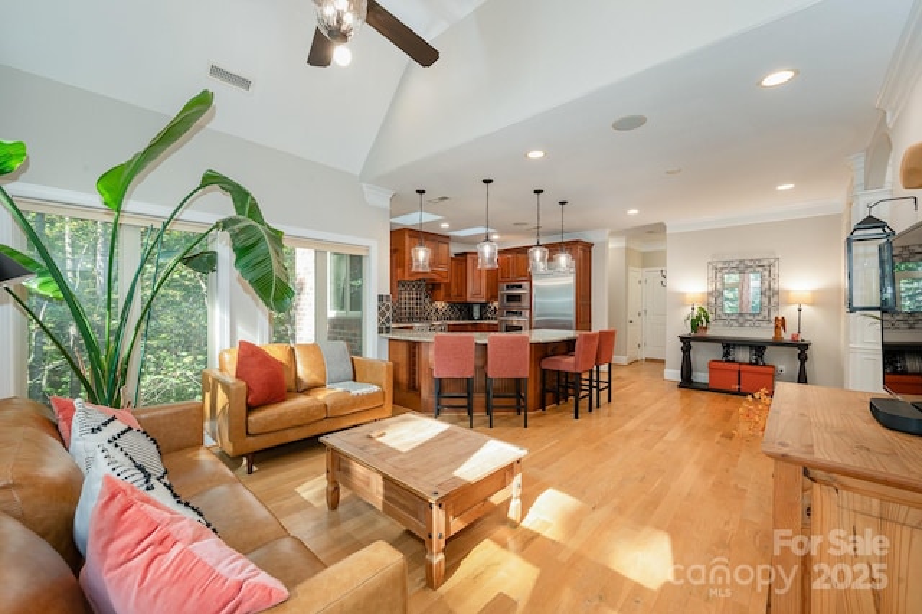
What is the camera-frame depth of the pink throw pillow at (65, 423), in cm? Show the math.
Opposite edges: (58, 430), (131, 410)
Physical size across the line of sight ≈ 32.1 cm
Apparent size = √((131 - 58)² + (430 - 410)²) = 76 px
Focal length ≈ 370 px
Distance from the camera = focal length × physical size / apparent size = 370 × 32.1 / 76 = 156.3 cm
